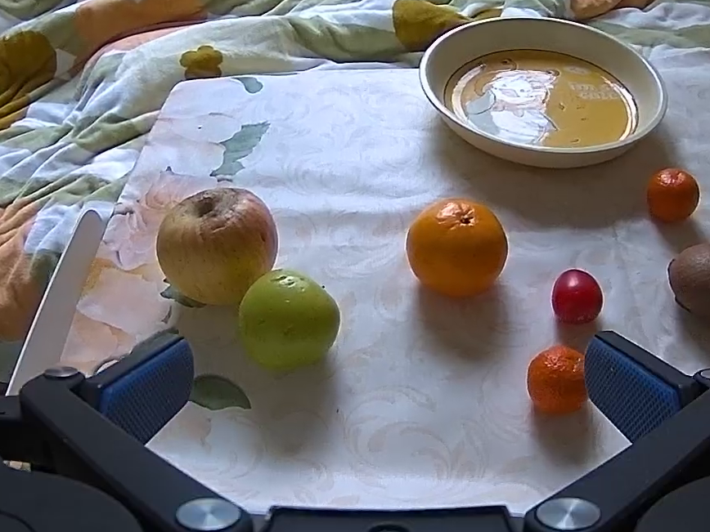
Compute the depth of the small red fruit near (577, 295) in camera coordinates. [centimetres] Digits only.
32.2
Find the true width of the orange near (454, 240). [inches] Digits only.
2.2
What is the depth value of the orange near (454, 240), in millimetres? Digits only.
327
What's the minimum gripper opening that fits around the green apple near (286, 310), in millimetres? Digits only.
51
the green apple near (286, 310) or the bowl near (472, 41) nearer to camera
green apple
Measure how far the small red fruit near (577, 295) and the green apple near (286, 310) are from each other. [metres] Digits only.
0.156
